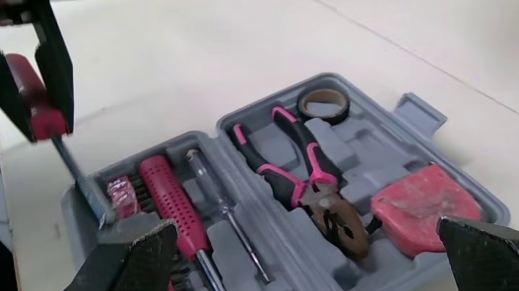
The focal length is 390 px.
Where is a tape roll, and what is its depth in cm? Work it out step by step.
Location: (325, 103)
Endpoints: (297, 100), (349, 109)
Span in pixels = sqrt((349 - 297)^2 + (109 - 100)^2) = 53 px
Real span ≈ 4.4 cm
Distance from the camera = focal length * real span / span in pixels = 390 * 4.4 / 53 = 32.4 cm
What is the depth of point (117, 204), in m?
0.278
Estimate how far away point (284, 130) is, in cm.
31.3
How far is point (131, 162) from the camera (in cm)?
30.1
